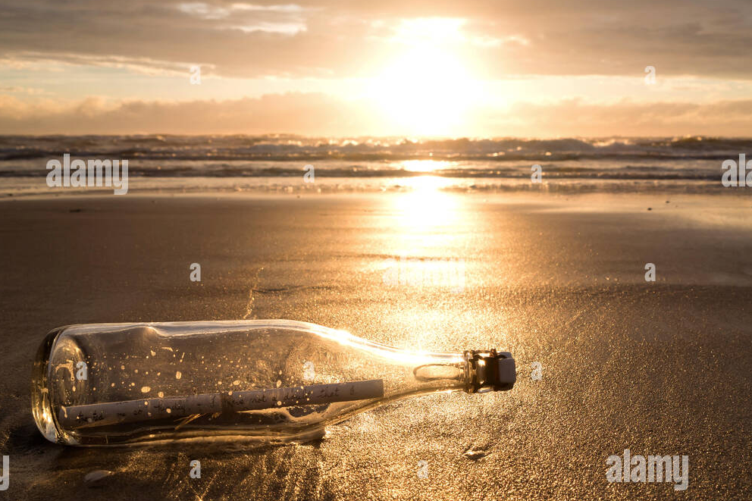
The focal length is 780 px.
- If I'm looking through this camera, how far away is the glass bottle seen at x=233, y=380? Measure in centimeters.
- The glass bottle seen at x=233, y=380 sits about 49.4 centimeters away.
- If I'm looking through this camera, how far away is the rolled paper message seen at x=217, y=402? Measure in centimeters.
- The rolled paper message seen at x=217, y=402 sits about 45.3 centimeters away.
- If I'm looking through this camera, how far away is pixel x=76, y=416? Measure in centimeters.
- Pixel x=76, y=416 sits about 44.5 centimeters away.
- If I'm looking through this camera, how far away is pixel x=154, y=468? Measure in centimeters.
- Pixel x=154, y=468 sits about 44.4 centimeters away.
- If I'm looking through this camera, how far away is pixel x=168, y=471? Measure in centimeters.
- Pixel x=168, y=471 sits about 44.3 centimeters away.
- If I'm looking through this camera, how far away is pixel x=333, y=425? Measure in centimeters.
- Pixel x=333, y=425 sits about 50.4 centimeters away.
